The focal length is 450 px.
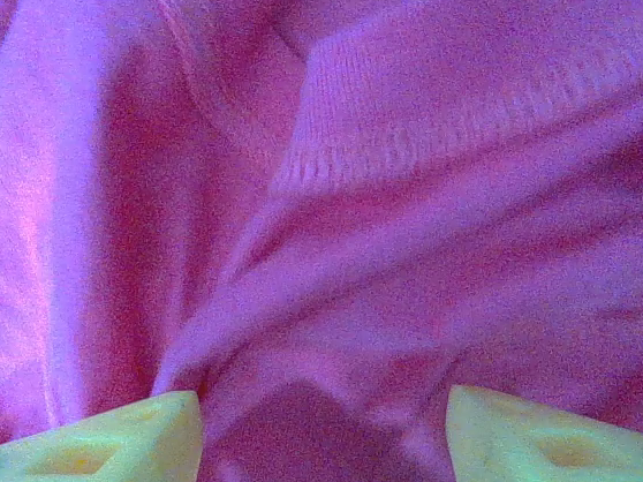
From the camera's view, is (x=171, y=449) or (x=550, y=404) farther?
(x=550, y=404)

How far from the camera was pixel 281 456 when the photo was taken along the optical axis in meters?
0.117

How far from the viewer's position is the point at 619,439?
0.068m

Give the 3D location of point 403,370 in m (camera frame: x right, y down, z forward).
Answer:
(0.020, 0.031, 0.107)

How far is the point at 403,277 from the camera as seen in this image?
4.16 inches

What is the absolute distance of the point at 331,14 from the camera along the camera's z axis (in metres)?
0.103

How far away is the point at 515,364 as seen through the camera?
10.4cm

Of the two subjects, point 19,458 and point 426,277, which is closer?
point 19,458

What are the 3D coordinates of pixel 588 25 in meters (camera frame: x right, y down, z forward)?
(0.053, -0.043, 0.089)

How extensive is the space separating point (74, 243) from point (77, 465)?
0.056m

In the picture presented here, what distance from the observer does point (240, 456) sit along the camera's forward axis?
0.117 meters

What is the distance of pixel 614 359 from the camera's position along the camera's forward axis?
9.8 centimetres

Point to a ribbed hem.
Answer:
(445, 89)

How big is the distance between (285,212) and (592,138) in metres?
0.067

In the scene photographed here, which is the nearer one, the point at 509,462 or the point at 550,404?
the point at 509,462

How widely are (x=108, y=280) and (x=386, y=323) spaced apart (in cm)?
7.0

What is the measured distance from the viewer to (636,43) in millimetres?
86

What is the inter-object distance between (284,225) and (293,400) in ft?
0.145
